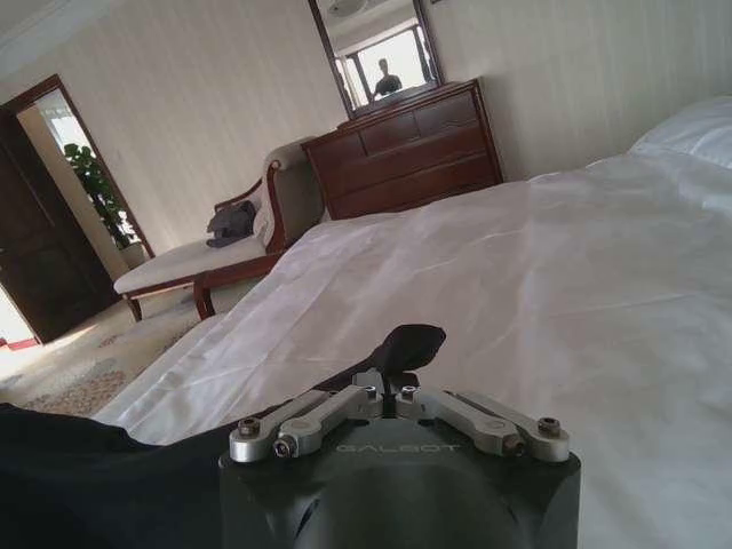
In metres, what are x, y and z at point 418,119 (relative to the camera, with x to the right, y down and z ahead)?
(0.341, -0.946, 2.662)

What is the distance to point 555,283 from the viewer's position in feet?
2.011

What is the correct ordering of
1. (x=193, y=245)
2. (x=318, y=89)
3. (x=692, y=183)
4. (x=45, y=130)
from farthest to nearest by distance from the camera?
(x=45, y=130) → (x=193, y=245) → (x=318, y=89) → (x=692, y=183)

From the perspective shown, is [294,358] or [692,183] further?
[692,183]

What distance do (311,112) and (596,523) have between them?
3343mm

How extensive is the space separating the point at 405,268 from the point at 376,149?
6.834ft

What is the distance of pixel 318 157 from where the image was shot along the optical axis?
292.4 cm

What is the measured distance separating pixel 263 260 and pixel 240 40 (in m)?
2.357

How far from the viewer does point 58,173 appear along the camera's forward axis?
447.5 cm

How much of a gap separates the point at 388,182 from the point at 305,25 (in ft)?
4.166

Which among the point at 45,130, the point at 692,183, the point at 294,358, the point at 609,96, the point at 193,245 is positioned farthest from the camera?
the point at 45,130

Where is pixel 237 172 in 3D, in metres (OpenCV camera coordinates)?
(-1.018, -0.876, 3.687)

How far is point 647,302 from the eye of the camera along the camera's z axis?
0.498m

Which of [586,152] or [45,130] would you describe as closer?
[586,152]

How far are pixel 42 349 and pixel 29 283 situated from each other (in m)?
0.646

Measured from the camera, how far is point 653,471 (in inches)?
13.02

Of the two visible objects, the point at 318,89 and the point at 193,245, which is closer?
the point at 318,89

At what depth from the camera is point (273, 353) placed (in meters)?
0.716

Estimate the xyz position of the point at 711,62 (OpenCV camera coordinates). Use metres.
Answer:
(2.005, -1.235, 2.541)

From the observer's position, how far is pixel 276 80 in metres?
3.279

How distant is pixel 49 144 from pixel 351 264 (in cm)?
473.7

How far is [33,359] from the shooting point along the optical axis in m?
3.711

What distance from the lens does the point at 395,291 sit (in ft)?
2.606
